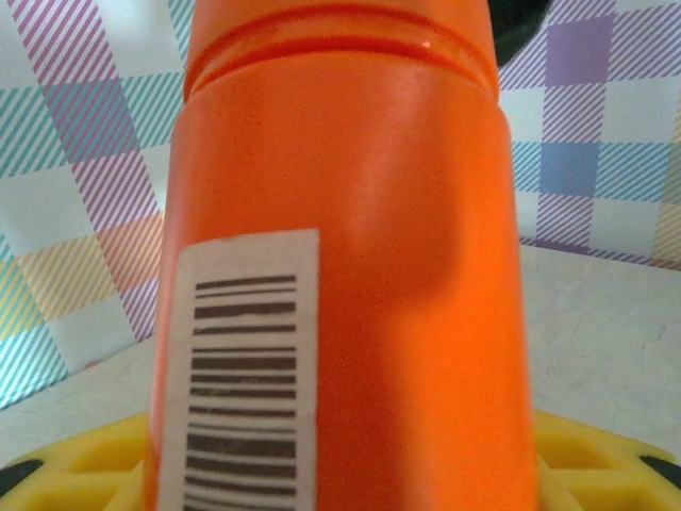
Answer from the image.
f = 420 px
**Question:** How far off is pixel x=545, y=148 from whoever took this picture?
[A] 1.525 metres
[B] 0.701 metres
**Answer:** [B] 0.701 metres

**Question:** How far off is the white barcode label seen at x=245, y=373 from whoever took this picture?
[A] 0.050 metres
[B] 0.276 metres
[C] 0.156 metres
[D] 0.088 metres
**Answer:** [A] 0.050 metres

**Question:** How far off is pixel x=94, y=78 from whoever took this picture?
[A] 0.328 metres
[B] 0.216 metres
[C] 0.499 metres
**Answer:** [C] 0.499 metres

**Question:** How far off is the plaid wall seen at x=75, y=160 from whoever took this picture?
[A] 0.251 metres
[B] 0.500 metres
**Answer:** [B] 0.500 metres

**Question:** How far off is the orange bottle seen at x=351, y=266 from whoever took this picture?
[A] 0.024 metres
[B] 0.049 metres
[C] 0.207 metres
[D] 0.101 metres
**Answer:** [B] 0.049 metres

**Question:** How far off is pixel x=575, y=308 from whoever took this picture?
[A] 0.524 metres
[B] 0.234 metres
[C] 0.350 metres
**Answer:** [A] 0.524 metres

